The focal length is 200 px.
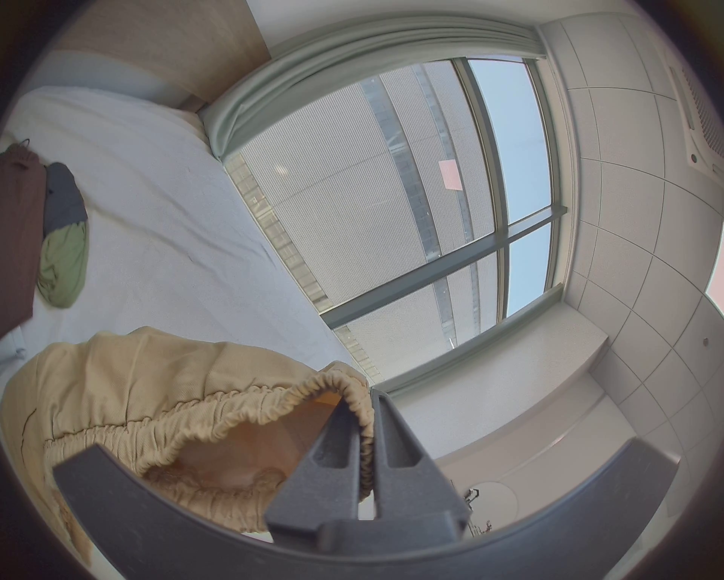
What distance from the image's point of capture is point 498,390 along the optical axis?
1.485 meters

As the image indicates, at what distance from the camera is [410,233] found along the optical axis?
134.8 cm

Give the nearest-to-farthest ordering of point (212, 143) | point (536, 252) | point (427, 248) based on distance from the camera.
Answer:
point (212, 143), point (427, 248), point (536, 252)

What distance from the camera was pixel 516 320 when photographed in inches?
68.10

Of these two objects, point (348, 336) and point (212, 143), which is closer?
point (212, 143)

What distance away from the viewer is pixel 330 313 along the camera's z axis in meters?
1.516

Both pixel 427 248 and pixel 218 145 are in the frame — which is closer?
pixel 218 145

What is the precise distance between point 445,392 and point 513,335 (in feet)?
3.222

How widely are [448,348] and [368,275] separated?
1.250 m

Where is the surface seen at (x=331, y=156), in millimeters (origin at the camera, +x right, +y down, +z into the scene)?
(-173, -776, 995)

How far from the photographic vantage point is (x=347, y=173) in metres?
1.067

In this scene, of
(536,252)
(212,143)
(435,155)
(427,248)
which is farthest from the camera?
(536,252)

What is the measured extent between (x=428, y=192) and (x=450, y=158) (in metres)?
0.294

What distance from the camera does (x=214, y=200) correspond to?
64.4 centimetres

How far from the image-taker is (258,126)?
28.29 inches

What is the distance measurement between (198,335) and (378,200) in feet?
3.853

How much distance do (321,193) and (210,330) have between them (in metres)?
0.969

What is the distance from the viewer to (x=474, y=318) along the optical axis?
1.828 m

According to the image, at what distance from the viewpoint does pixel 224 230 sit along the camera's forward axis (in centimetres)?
66.6

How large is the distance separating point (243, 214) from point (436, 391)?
2117 millimetres

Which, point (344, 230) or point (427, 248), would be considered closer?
point (344, 230)

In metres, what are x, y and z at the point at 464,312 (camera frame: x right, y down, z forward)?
(0.994, 0.207, 1.742)

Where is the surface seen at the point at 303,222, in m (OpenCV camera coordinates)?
(-0.362, -0.429, 1.163)
